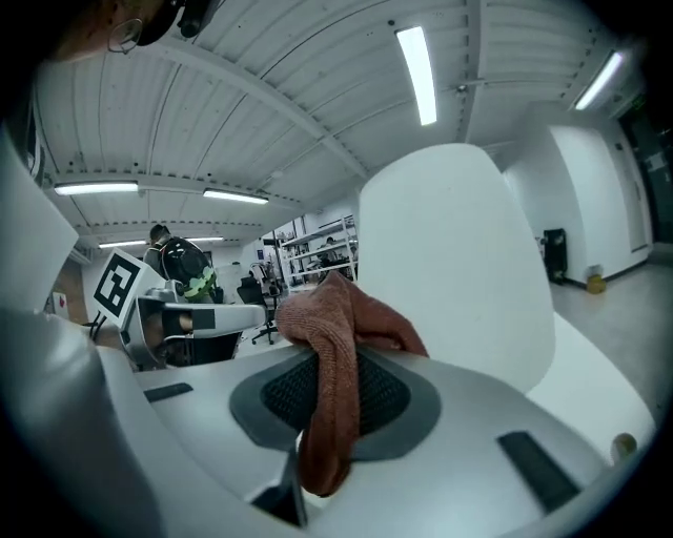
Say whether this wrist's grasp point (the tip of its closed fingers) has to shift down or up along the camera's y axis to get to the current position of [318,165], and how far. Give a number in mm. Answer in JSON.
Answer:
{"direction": "up", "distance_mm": 1891}

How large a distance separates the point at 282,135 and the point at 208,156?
110.9 cm

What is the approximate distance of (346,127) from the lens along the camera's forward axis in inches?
72.29

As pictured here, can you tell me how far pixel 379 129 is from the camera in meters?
1.925

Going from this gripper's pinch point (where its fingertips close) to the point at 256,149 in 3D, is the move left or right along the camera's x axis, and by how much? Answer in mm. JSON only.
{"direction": "left", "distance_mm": 1169}

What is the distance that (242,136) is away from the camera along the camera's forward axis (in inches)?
60.52

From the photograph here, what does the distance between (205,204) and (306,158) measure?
7.950 ft

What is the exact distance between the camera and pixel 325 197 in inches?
147.25

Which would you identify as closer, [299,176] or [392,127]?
[392,127]

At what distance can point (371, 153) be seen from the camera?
2.545 meters

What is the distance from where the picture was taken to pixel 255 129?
151.2 cm

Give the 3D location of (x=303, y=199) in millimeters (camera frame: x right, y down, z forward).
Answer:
(-882, -1718, 3949)

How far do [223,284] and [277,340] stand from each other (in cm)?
393.4

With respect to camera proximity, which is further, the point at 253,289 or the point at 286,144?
the point at 253,289

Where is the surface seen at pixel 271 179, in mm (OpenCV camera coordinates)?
(-1268, -1664, 2754)

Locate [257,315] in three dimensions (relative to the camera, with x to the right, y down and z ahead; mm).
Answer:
(-89, 57, 161)

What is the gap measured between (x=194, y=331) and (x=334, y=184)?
3922 mm

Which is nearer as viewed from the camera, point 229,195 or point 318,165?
point 229,195

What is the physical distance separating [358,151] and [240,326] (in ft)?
10.212

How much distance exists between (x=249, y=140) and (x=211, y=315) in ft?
8.313

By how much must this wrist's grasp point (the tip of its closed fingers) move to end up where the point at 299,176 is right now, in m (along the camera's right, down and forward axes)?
(-0.745, -1.815, 2.773)

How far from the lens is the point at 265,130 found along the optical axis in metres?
1.585

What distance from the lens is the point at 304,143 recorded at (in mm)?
2010

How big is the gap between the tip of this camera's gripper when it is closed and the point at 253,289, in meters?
3.028

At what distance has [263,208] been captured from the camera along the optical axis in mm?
3819
